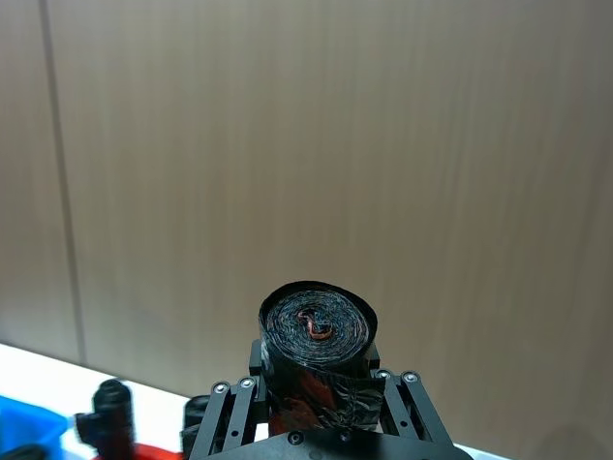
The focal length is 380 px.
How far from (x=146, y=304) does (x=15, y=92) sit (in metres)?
0.365

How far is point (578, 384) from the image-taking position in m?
0.421

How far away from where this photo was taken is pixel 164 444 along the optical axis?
19.90 inches

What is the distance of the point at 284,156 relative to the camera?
0.460 m

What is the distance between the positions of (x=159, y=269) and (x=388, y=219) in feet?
1.109

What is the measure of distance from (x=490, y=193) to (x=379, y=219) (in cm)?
12.1

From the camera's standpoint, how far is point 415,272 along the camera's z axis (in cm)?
44.6

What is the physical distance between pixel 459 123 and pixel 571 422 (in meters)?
0.363

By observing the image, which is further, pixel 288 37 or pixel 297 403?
pixel 288 37

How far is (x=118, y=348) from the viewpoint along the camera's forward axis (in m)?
0.616

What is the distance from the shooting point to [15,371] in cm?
62.9

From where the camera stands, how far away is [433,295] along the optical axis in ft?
1.462

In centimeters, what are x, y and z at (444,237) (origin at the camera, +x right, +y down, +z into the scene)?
(15.4, 0.9, 42.7)

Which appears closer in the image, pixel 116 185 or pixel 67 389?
pixel 116 185

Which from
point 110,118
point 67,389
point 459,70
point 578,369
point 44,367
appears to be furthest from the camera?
point 44,367

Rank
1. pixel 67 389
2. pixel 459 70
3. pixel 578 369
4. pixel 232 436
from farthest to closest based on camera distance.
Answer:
1. pixel 67 389
2. pixel 578 369
3. pixel 459 70
4. pixel 232 436

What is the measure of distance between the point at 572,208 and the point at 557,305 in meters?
0.106

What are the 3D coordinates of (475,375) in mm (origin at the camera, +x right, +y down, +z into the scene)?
(201, 174, 453)

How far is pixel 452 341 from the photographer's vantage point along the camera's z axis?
45.2cm

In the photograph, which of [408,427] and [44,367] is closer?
[408,427]

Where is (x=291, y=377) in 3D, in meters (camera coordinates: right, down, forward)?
(-0.005, 0.049, 0.127)

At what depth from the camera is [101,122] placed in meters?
0.525

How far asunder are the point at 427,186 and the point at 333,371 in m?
0.334
